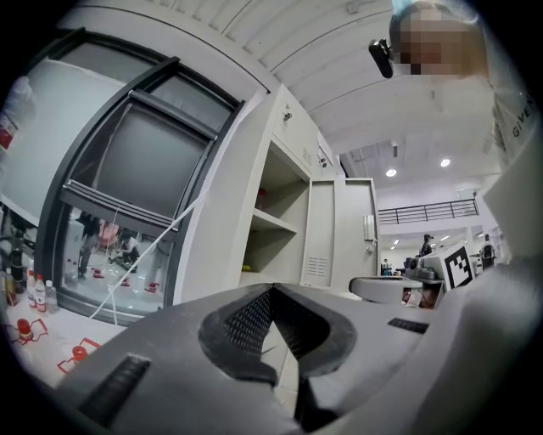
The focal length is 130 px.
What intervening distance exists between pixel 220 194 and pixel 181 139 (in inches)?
34.97

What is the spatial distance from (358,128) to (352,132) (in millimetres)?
109

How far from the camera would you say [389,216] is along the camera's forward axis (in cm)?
476.0

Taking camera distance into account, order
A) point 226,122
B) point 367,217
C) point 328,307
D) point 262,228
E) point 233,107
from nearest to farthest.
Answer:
point 328,307 < point 367,217 < point 262,228 < point 226,122 < point 233,107

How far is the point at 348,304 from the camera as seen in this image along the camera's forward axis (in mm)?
58

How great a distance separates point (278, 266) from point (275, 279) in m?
0.064

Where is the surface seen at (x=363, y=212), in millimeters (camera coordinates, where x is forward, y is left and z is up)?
(407, -336, 13)

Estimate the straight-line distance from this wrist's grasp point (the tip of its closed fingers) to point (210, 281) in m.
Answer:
0.246

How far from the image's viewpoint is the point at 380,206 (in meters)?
5.177

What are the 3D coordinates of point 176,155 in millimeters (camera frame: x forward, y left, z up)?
(818, 751, 485)

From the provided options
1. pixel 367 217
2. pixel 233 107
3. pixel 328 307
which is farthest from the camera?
pixel 233 107

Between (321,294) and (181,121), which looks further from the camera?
(181,121)

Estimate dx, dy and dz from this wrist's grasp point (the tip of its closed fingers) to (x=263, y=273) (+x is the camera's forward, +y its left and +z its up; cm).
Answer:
(43.9, 4.3, -20.7)

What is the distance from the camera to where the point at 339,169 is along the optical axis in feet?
3.038

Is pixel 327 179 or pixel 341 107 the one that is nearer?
pixel 327 179

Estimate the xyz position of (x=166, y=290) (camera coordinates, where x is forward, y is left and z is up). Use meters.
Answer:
(0.613, 0.666, -0.471)

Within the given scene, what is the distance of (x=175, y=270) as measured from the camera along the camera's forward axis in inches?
25.97

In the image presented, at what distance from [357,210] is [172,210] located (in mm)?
1091

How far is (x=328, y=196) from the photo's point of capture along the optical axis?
0.476 m

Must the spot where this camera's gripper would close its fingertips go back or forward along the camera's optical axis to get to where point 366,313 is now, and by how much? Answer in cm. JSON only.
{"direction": "back", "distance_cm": 6.5}

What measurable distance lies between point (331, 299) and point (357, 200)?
0.477m

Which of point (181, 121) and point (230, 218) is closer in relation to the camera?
point (230, 218)

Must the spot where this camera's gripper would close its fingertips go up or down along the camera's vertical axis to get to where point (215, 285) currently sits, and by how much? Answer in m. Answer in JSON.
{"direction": "down", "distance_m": 0.099}

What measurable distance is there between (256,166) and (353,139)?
1837 millimetres

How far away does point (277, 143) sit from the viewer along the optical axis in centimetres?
38.4

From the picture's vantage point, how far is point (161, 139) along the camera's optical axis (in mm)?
729

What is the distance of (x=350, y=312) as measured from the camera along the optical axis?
5.1 cm
